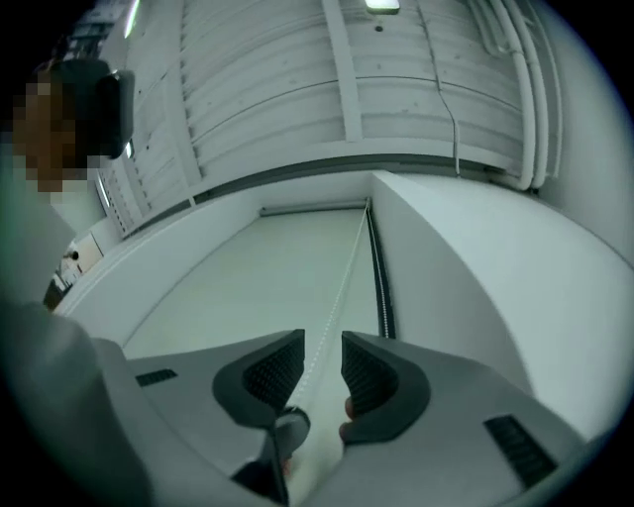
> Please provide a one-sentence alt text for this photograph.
A wide-angle view looks upward between two gripper jaws towards a window recess with a pale blind beneath a white ceiling.
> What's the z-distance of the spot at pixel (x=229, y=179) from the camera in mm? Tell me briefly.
Close to 1094 millimeters.
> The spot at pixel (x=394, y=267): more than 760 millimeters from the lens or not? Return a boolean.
False
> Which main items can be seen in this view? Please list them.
Gripper jaws, pale blind, bead chain, white walls, ceiling, pipes, lights
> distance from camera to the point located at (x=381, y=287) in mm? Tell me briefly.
Looks like 360 millimeters.
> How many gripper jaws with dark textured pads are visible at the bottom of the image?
Two jaws
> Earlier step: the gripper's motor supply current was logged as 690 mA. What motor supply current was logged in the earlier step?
The logged motor supply current was 690 mA.
